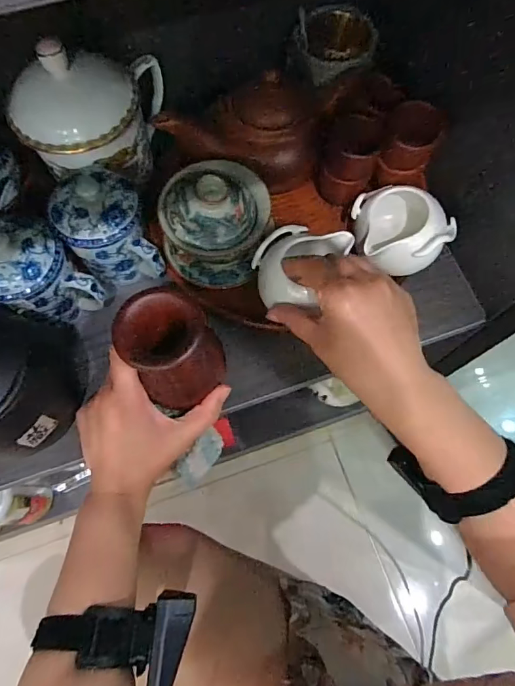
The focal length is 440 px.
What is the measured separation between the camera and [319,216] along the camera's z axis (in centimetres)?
47.4

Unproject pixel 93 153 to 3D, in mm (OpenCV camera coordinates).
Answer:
(-152, -176, 412)

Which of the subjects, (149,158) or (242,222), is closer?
(242,222)

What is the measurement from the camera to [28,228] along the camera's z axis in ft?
1.225

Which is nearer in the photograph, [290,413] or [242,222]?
[242,222]

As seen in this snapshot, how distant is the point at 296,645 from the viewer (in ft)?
1.437

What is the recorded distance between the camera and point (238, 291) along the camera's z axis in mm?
434

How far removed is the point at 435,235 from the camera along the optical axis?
1.305 ft

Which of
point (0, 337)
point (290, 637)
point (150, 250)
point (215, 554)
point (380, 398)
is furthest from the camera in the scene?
point (215, 554)

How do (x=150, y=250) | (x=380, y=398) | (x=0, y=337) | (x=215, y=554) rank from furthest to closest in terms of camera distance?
(x=215, y=554), (x=150, y=250), (x=0, y=337), (x=380, y=398)

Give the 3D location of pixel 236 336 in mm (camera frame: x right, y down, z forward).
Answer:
(-21, -6, 438)

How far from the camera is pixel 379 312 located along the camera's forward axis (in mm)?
316

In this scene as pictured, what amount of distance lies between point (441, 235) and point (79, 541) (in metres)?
0.398

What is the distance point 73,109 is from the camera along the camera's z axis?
396 mm

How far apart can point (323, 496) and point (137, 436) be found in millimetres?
568

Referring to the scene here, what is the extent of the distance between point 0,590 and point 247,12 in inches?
37.83

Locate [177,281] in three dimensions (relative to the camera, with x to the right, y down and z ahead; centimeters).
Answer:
(-8.0, -6.1, 44.4)

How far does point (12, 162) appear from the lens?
1.492ft

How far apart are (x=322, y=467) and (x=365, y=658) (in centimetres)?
40.1

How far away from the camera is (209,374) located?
1.226 feet

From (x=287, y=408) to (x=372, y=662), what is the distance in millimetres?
383

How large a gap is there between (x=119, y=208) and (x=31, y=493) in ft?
1.738

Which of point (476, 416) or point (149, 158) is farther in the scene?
point (149, 158)
